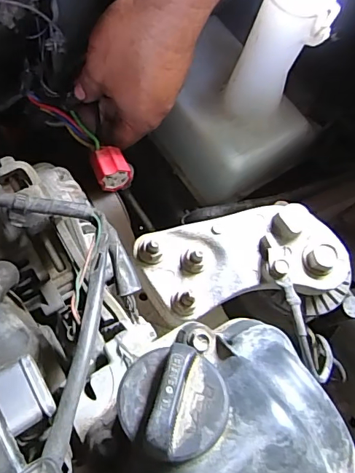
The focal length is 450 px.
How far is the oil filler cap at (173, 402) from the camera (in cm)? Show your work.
Edge pixels: (175, 342), (175, 463)
Physical size ≈ 5.1 cm
Size in the image = 463 − 342 = 121 px
Distance = focal length × physical size ÷ size in the image = 450 × 5.1 ÷ 121 = 19.0 cm
